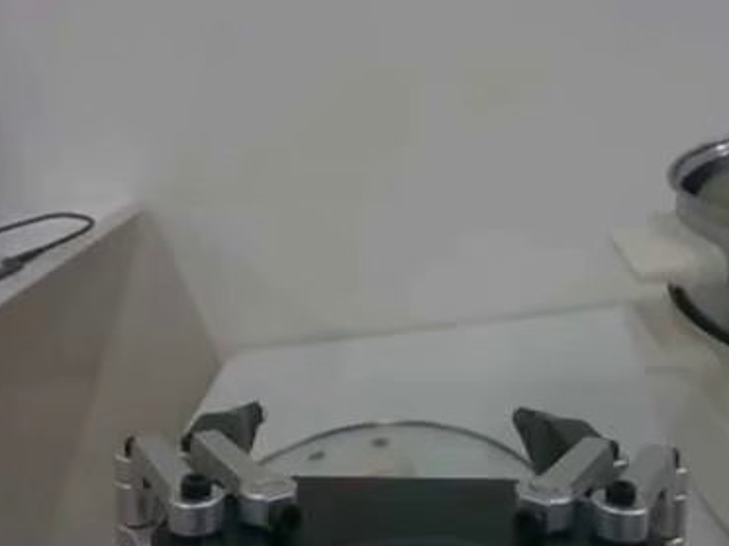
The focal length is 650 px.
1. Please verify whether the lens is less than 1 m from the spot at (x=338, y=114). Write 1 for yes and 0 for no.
1
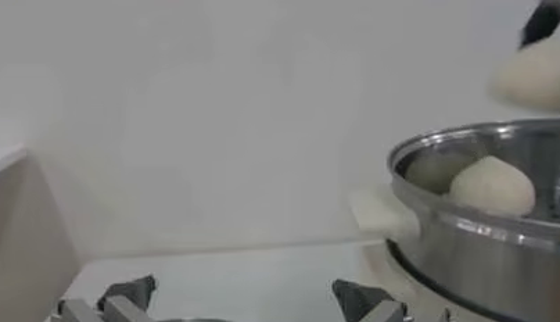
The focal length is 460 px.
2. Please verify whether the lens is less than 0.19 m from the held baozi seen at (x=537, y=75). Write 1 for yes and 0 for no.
0
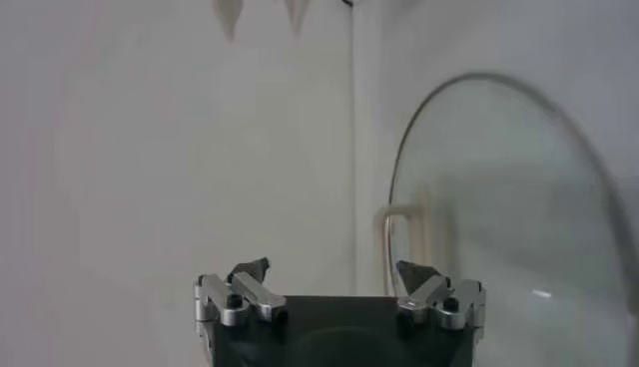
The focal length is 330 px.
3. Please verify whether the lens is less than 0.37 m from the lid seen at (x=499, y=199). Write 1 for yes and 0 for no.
1
